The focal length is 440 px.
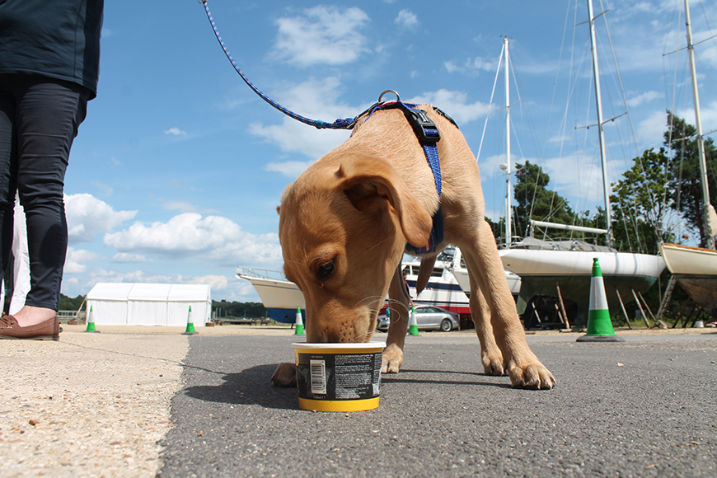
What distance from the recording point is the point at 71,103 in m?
3.06

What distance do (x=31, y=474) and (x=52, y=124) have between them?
9.30 ft

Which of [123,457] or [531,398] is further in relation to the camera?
[531,398]

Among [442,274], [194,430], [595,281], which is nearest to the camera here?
[194,430]

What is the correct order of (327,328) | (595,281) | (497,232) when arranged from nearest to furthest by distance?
(327,328) → (595,281) → (497,232)

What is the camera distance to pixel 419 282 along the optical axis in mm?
3760

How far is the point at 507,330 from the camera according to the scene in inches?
97.9

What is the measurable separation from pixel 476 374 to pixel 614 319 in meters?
27.1

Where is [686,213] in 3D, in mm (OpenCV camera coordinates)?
(21406, -1696, 28453)

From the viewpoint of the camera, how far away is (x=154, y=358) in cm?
298

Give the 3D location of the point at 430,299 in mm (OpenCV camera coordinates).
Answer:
(4332, 3639, 26156)

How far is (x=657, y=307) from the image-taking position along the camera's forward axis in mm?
26828

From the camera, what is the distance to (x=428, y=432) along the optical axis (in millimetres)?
1277

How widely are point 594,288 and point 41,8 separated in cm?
755

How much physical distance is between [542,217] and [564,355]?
3636 centimetres

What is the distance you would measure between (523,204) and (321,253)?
41.7 m

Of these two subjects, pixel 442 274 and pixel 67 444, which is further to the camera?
pixel 442 274

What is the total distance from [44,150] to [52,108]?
0.30 m

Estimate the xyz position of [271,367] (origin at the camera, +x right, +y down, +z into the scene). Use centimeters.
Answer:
(-60, 89, 300)

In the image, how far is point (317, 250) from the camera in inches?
74.9

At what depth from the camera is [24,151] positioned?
114 inches

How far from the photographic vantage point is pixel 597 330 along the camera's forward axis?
22.7 ft

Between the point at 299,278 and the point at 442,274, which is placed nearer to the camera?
the point at 299,278
